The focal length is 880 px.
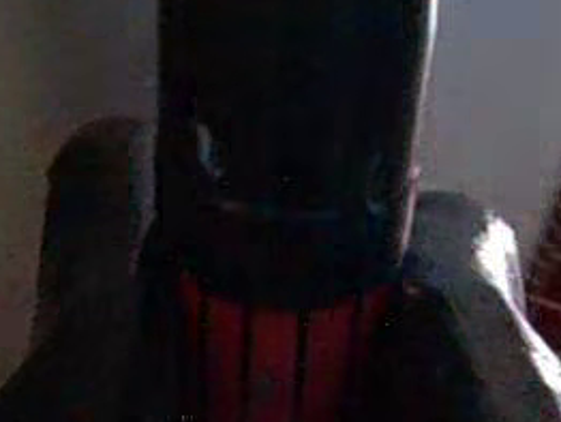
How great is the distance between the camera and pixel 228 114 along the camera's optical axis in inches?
2.71

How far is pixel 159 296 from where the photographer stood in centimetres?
7.9

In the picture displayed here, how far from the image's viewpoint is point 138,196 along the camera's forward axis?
0.305 ft

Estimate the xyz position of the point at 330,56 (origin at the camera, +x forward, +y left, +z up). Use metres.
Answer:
(0.066, -0.004, 0.011)

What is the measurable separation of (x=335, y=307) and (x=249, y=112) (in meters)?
0.02

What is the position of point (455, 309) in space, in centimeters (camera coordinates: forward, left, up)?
(7.8, -1.5, -0.9)

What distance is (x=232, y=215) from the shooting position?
72 millimetres

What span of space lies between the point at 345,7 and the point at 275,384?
0.114 feet

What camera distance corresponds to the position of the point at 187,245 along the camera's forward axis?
0.08 m

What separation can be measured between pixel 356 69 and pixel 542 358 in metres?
0.03

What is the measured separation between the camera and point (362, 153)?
0.231 ft

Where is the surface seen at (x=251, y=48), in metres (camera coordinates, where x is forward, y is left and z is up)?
(0.066, 0.002, 0.012)

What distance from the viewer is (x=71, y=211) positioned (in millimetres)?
92

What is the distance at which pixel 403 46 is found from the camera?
6.8 centimetres

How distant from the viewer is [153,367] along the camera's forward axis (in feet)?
0.23

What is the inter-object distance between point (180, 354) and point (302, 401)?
0.01 meters

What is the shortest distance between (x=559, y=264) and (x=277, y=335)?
28.19 inches
